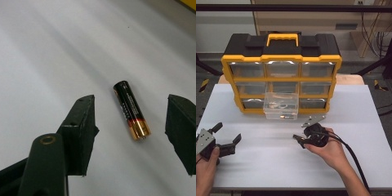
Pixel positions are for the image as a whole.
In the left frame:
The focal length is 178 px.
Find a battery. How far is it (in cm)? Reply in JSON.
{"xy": [131, 110], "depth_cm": 14.4}
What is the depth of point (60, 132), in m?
0.071
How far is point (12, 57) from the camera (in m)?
0.179
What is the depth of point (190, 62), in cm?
17.3
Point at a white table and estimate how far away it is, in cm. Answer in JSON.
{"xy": [5, 61], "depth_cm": 17.7}
